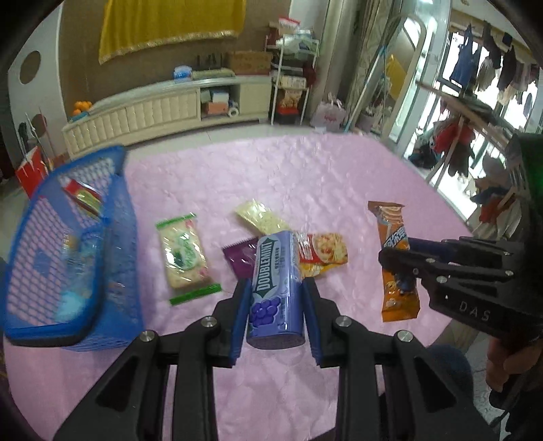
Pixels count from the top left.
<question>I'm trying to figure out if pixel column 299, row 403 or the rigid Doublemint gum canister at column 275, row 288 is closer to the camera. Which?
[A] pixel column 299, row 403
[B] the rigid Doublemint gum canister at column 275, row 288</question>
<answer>B</answer>
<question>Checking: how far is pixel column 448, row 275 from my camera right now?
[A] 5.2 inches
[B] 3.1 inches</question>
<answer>B</answer>
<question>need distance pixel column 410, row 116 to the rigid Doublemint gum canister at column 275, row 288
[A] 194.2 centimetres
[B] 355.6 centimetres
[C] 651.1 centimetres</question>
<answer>A</answer>
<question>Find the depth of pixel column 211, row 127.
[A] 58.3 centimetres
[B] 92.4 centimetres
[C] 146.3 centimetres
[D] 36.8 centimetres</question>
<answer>C</answer>
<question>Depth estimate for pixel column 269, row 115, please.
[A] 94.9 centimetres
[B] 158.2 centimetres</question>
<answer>B</answer>
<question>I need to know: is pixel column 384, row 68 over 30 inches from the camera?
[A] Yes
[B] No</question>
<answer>A</answer>
